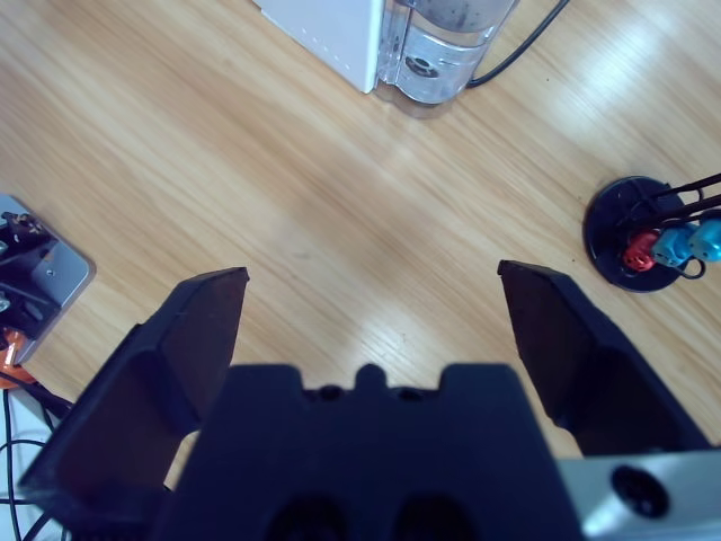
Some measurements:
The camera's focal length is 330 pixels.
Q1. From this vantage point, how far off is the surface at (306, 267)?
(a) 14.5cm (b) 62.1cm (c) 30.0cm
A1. (c)

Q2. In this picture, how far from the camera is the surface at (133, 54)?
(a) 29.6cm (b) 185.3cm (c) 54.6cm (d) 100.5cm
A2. (a)

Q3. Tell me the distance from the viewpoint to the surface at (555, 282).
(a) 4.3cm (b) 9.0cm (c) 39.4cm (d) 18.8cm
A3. (b)

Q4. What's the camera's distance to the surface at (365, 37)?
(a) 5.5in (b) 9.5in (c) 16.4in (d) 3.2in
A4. (b)

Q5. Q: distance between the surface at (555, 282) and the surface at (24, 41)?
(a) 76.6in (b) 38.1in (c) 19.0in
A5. (c)

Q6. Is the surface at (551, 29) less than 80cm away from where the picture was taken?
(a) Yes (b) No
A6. (a)

